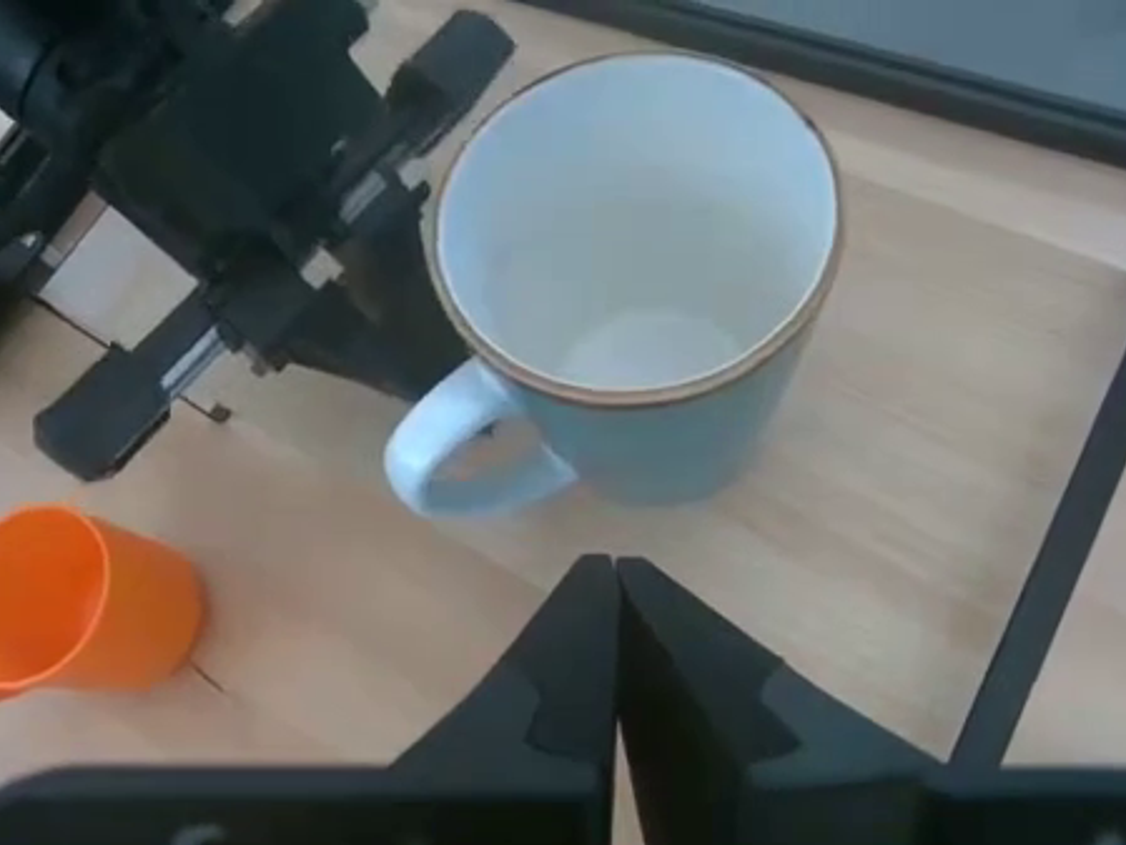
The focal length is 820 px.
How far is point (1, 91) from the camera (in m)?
0.217
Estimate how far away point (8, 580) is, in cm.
40.6
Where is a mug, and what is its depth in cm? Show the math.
Pixel: (63, 618)
Opposite edges: (46, 508), (63, 685)
Size in pixels = sqrt((63 - 46)**2 + (685 - 508)**2) = 178 px
Physical size ~ 8.6 cm
Distance from the camera = focal length * physical size / size in pixels = 820 * 8.6 / 178 = 39.6 cm
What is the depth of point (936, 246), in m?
0.294
